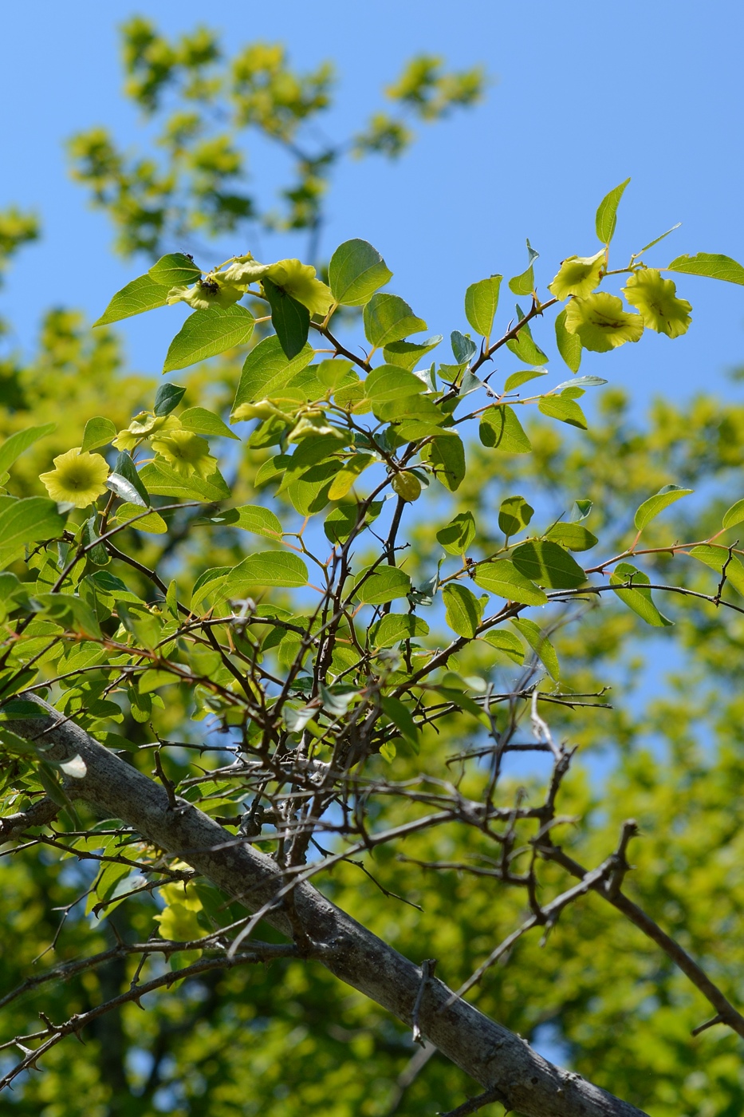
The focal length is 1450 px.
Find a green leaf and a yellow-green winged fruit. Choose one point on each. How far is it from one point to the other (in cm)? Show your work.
Green leaf: pixel (209, 335), depth ≈ 44.8 cm
Yellow-green winged fruit: pixel (602, 321), depth ≈ 44.1 cm
Difference across the image ≈ 12.0 cm
Depth difference = 44.8 − 44.1 = 0.7 cm
Distance = √(difference across the image² + depth difference²) = √(12.0² + 0.7²) = 12.0 cm
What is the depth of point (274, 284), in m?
0.43
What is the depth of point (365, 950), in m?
0.44
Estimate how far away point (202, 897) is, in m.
0.51
